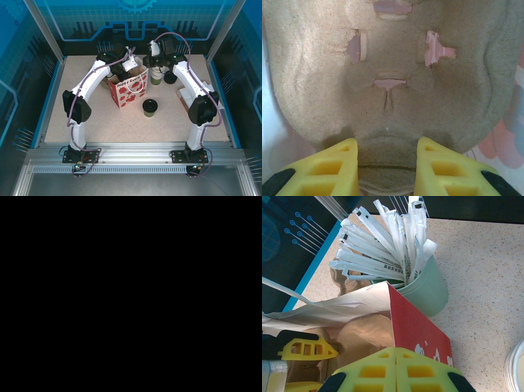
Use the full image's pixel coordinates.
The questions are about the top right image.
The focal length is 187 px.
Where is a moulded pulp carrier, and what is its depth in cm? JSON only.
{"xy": [389, 38], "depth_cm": 10.9}
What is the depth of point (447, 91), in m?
0.099
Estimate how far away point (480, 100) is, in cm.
8.2
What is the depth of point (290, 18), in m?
0.078
